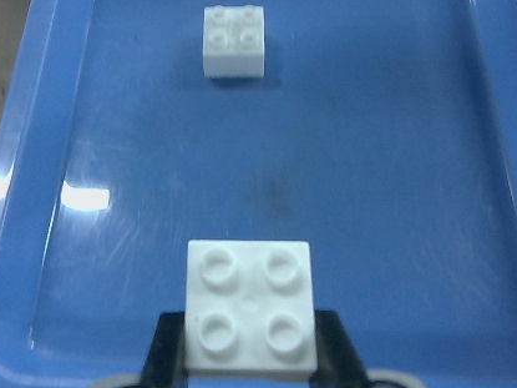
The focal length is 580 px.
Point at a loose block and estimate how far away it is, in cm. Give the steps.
Pixel: (234, 40)
Edge pixels: (234, 6), (234, 77)
Size in the image = 77 − 6 = 71 px
True size ≈ 3.9 cm
Distance from the camera = focal length × true size / size in the image = 580 × 3.9 / 71 = 31.9 cm
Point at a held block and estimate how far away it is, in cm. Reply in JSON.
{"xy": [251, 305], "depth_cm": 14.5}
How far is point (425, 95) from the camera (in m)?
0.30
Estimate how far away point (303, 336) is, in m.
0.14
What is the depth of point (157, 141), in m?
0.29
